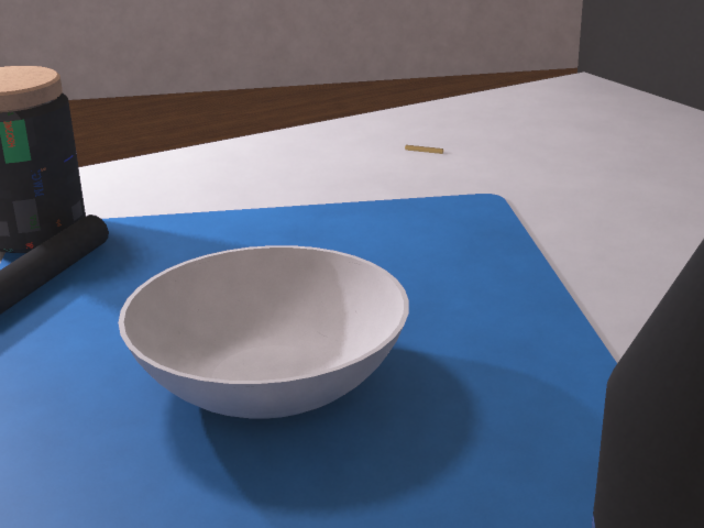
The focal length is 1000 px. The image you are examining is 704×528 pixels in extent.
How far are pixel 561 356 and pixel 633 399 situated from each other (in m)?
0.39

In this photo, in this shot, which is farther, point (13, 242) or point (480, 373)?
point (13, 242)

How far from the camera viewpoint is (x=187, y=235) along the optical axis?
31.02 inches

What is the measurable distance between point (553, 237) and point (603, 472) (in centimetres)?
54.5

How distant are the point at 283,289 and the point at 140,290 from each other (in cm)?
9.5

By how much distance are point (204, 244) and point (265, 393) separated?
11.33 inches

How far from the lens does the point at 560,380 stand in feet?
1.93

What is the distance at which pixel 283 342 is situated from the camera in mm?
626

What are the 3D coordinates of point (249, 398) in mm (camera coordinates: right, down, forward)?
(-52, 68, 508)

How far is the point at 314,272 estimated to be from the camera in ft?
2.10

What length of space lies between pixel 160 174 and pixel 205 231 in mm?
152

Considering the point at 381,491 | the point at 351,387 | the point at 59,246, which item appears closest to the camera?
the point at 381,491

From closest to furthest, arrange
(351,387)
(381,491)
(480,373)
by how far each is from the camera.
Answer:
(381,491) < (351,387) < (480,373)

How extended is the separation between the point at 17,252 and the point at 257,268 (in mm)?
230

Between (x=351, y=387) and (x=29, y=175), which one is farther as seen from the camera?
(x=29, y=175)

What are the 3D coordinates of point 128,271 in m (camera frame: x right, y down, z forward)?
(-0.164, 0.005, 0.733)

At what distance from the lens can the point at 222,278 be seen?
638 millimetres

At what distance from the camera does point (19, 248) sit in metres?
0.76

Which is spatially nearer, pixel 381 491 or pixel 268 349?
pixel 381 491

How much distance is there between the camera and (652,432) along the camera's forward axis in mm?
222

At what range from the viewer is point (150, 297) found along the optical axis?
0.60 meters

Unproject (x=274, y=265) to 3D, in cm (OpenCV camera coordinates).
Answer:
(-5.0, 0.1, 64.5)

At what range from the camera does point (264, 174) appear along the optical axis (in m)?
0.92
